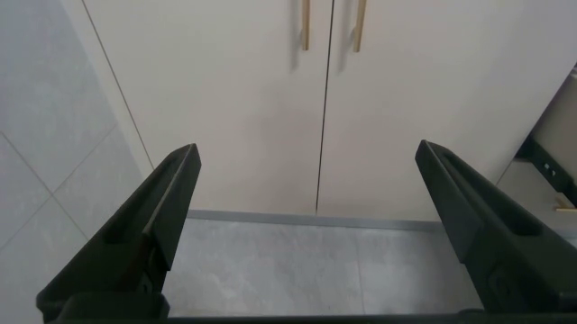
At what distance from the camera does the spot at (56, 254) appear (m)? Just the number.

0.481

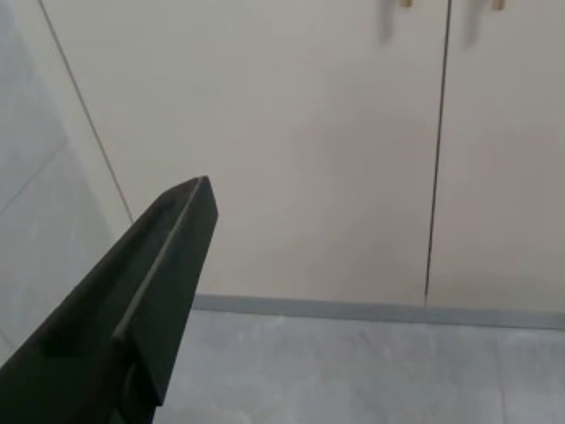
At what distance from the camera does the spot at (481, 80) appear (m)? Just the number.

0.505

